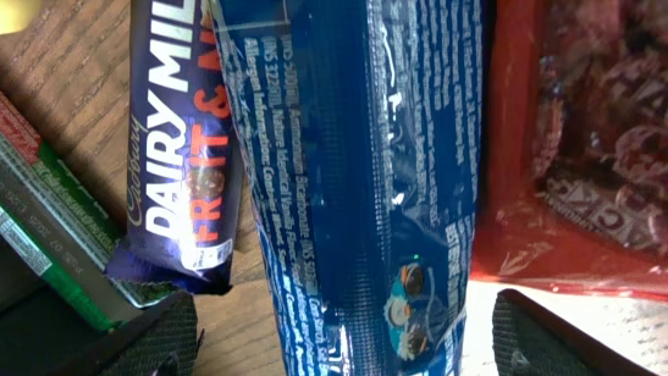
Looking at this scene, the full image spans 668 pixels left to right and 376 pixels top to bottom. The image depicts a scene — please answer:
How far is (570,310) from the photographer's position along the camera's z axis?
0.105 m

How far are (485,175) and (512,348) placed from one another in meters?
0.038

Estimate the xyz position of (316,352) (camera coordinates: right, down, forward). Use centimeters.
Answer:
(-0.3, 3.2, 7.7)

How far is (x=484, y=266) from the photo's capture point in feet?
0.284

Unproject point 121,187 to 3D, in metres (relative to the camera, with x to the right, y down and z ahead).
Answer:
(-0.072, 0.000, 0.135)

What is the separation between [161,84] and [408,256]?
0.221ft

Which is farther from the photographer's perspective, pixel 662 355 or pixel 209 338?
pixel 209 338

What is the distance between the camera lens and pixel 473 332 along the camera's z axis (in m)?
0.117

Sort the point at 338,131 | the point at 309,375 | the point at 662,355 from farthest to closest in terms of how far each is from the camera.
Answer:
the point at 662,355 > the point at 309,375 > the point at 338,131

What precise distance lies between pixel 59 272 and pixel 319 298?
10.7 centimetres

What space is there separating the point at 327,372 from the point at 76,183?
0.363 feet

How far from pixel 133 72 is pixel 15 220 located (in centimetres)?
7.5

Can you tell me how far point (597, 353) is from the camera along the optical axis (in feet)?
0.207

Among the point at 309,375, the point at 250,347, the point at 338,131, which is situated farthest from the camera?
the point at 250,347

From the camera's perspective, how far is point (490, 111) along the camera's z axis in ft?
0.243

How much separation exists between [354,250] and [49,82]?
120 mm

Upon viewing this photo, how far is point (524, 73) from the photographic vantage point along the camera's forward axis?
67 mm

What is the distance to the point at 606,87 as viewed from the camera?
0.060 m

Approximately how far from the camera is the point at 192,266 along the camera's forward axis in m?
0.116

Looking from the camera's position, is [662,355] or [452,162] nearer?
[452,162]

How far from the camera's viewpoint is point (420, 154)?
0.214 ft

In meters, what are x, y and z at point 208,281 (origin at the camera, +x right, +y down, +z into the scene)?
(-0.038, 0.028, 0.120)

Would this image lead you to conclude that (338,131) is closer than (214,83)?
Yes
